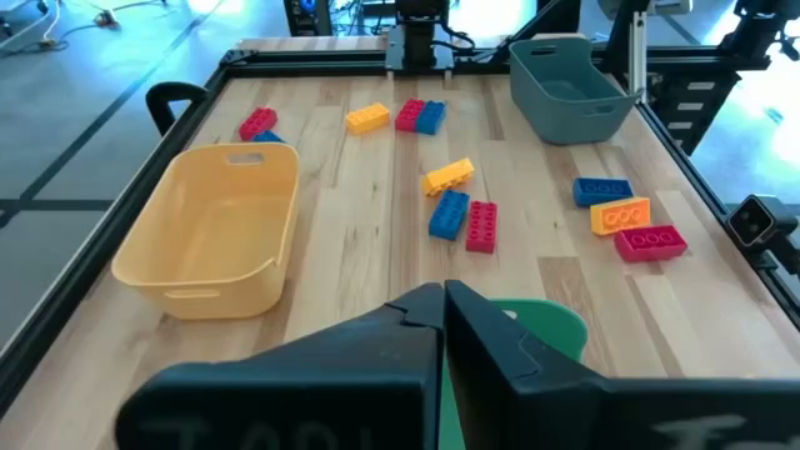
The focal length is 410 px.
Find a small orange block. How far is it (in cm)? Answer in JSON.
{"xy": [623, 214], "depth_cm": 46.1}
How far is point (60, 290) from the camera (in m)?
0.407
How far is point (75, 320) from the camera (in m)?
0.402
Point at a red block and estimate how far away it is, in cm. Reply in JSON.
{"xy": [481, 231], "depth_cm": 45.2}
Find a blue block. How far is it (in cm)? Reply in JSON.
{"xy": [595, 191], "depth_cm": 48.7}
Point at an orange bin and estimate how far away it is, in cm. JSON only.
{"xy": [201, 258], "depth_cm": 45.1}
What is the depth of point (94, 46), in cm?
281.0
